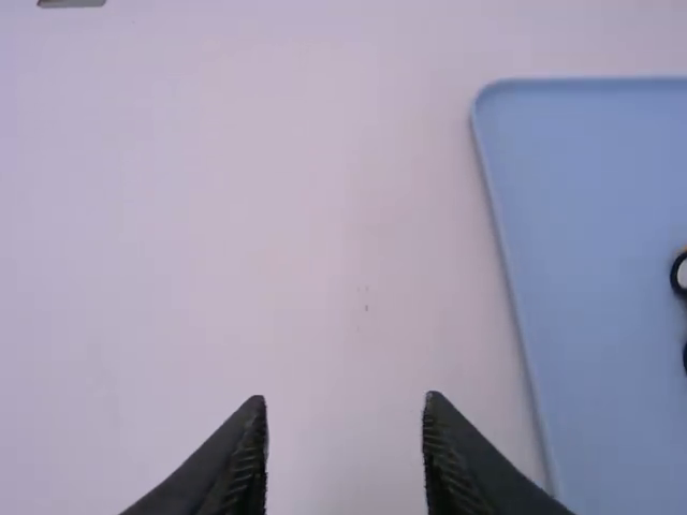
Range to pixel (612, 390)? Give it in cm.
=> Roughly 21.7 cm.
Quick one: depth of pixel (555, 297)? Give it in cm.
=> About 24.3 cm.
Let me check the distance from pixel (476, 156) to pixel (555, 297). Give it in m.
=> Best guess: 0.114 m.
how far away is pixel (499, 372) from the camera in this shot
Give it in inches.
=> About 8.9 in.
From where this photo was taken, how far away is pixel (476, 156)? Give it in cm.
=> About 29.8 cm.
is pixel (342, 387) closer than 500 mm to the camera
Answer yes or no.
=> Yes
